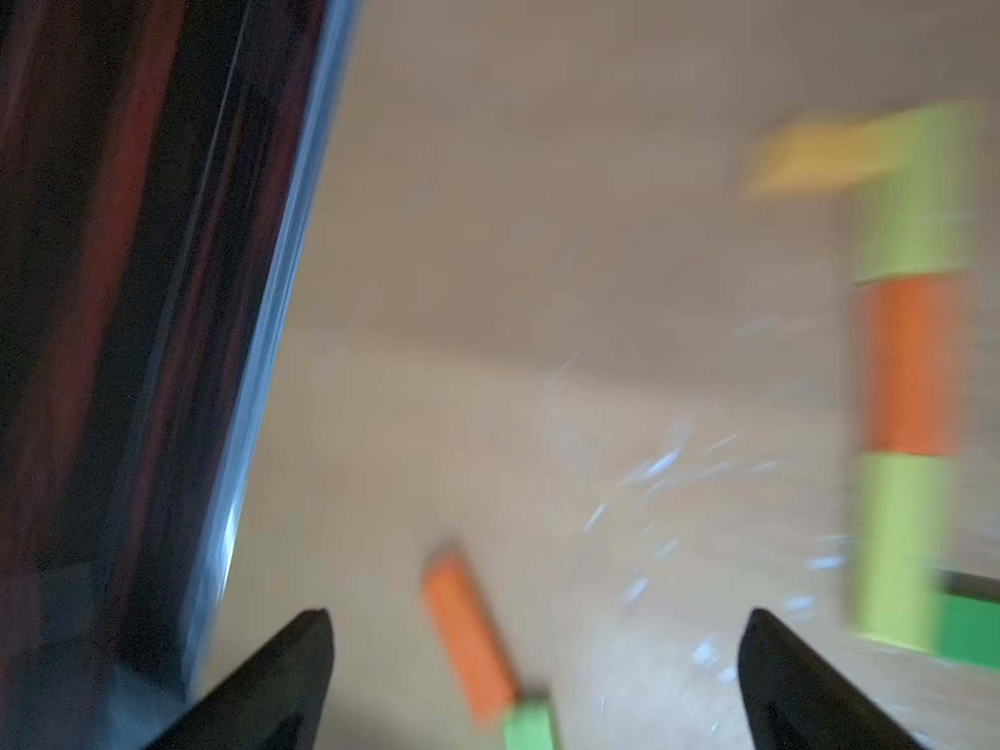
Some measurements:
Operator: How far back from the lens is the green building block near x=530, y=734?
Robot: 0.254 m
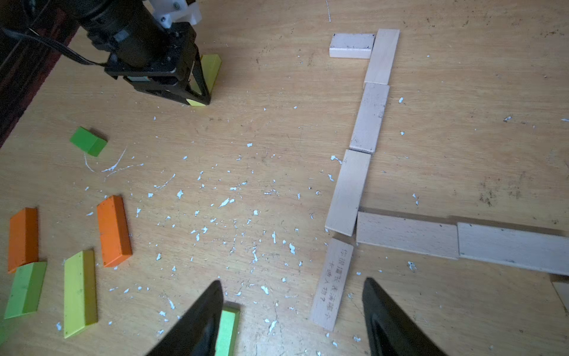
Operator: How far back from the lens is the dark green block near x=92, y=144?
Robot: 0.331 m
